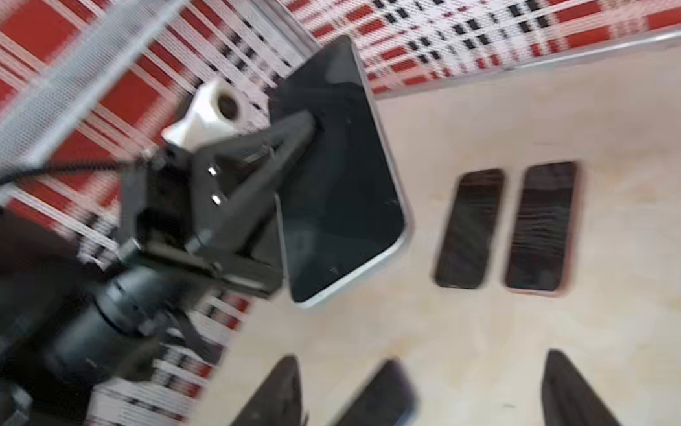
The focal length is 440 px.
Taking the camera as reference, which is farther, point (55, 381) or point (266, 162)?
point (55, 381)

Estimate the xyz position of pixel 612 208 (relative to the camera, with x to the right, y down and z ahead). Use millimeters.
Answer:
(279, -3, 413)

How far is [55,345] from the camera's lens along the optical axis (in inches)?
11.69

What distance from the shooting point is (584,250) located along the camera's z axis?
0.416 metres

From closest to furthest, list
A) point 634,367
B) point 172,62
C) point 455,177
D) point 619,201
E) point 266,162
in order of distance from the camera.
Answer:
point 266,162
point 634,367
point 619,201
point 455,177
point 172,62

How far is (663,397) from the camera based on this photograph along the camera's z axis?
0.320 m

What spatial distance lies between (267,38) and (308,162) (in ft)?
2.282

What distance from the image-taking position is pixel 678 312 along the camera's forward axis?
33.3 cm

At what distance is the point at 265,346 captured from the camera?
0.730m

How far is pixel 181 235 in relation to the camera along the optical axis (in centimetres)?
26.0

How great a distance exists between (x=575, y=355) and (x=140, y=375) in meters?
0.338

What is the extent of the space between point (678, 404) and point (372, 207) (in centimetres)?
28.8

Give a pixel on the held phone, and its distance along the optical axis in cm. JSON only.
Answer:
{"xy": [337, 187], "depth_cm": 23.5}

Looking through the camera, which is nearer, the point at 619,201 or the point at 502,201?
the point at 619,201

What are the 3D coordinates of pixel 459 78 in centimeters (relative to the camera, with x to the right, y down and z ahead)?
(21.7, -22.7, 74.0)

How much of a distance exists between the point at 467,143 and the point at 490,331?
0.273m

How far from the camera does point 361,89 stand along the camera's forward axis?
240mm

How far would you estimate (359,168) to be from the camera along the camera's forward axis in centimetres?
22.7
